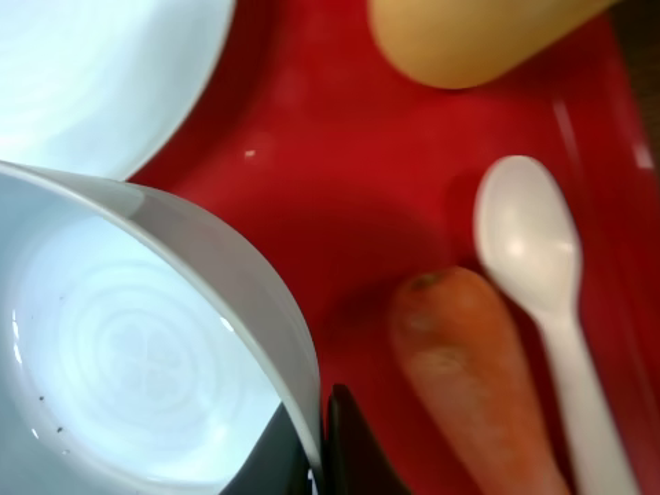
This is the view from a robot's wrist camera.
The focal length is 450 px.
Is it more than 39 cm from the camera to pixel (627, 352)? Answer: No
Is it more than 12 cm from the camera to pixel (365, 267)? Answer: Yes
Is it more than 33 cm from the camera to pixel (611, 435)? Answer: No
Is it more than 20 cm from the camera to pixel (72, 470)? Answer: No
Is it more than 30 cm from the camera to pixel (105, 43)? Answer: No
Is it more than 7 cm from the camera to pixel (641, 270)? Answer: Yes
